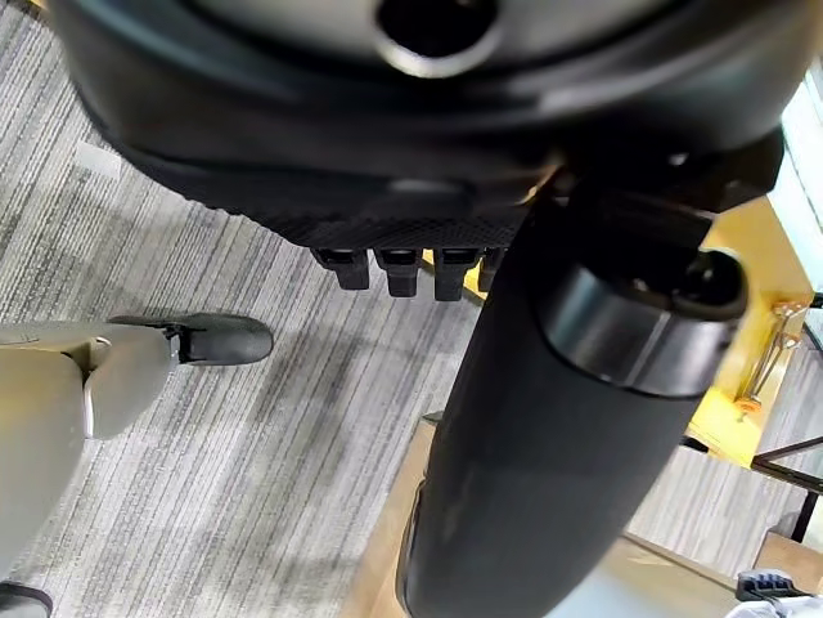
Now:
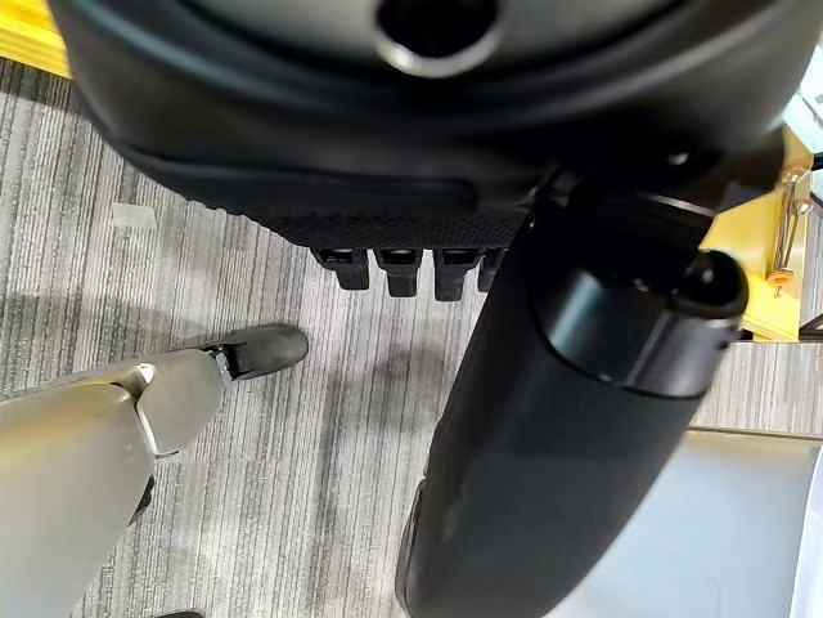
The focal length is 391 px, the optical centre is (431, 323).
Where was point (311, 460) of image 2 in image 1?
[220, 462]
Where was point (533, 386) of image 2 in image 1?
on the gripper
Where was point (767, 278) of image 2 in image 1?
[735, 401]
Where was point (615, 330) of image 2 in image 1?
on the gripper
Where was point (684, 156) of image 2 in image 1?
on the gripper
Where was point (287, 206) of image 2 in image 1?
on the gripper
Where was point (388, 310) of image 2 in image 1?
[348, 329]
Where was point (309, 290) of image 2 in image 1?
[268, 286]
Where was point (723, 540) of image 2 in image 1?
out of view
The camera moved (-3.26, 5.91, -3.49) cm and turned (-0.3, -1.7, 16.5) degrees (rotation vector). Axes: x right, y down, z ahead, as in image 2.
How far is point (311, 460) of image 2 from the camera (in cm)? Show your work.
In image 1: (220, 462)
Lens distortion: small
With the camera's turn undone = (220, 462) rotated by (0.3, 1.7, -16.5) degrees = (282, 510)
Parallax in y = 510 - 460 = 50 px
Pixels from centre = 510 - 323 = 187 px
Depth = (focal length * move down - pixels from centre * move ahead) / parallax = (391 * 5.91 - 187 * (-3.49)) / 50 = (2310.81 - (-652.63)) / 50 = 2963.44 / 50 = 59.3 cm
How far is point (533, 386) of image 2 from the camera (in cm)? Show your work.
In image 1: it moves with the camera, so can't triangulate
Depth ~ 6.9 cm
